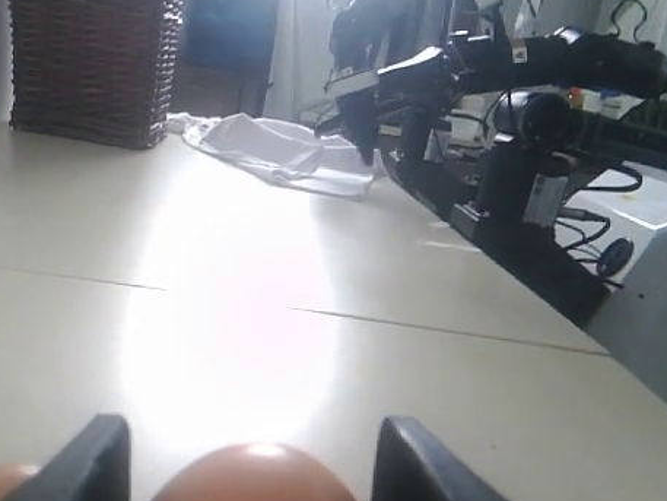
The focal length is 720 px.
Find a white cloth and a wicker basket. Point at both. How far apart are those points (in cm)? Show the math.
White cloth: at (272, 146), depth ≈ 123.0 cm
Wicker basket: at (95, 57), depth ≈ 110.8 cm
Gap in the image plane ≈ 29.4 cm
Depth gap = 123.0 - 110.8 = 12.2 cm
Total distance = √(gap in the image plane² + depth gap²) = √(29.4² + 12.2²) = 31.8 cm
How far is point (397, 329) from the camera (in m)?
0.548
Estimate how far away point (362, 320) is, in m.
0.560
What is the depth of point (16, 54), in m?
1.095
